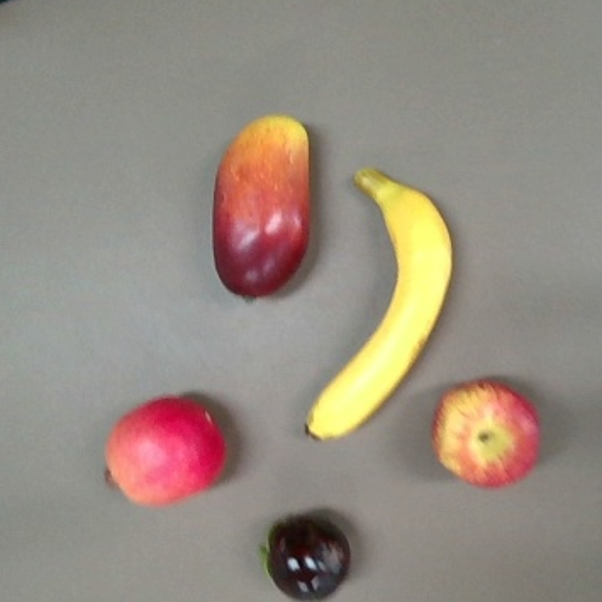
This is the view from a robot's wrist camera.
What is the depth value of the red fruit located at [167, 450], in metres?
About 0.439 metres.

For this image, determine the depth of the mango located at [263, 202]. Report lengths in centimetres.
Approximately 42.0 centimetres.

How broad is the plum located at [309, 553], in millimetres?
That'd be about 58 millimetres.

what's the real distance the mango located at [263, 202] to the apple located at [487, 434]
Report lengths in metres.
Best guess: 0.205 metres.

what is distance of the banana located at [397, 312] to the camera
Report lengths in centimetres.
44.0 centimetres from the camera.

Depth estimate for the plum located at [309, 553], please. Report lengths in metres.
0.452 metres from the camera.

